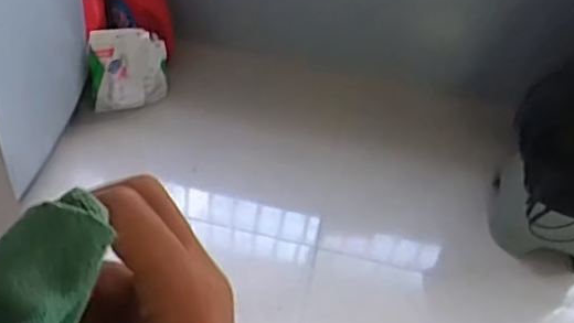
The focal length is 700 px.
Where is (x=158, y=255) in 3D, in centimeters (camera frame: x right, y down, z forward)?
(-4.4, 3.2, 23.4)

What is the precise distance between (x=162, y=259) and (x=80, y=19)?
154.4 cm

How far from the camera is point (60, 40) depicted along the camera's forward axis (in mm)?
1597

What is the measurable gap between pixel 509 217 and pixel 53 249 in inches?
70.53

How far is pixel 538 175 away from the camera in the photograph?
1603 mm

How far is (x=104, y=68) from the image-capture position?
1768 millimetres

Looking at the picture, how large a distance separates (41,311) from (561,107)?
1.478 metres

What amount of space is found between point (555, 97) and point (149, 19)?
42.27 inches

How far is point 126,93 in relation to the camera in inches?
71.43

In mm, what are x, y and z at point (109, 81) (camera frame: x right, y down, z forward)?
(-465, -210, 1784)

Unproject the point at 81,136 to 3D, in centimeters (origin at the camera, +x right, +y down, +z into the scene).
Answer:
(-64.5, -7.9, 213.1)

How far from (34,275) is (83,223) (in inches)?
0.83

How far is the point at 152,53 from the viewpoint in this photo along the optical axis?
1.785 metres

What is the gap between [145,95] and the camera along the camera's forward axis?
1843 millimetres

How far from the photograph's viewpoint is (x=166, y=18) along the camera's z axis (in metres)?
1.953

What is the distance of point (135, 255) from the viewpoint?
0.233 meters

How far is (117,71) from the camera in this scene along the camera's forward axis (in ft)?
5.825
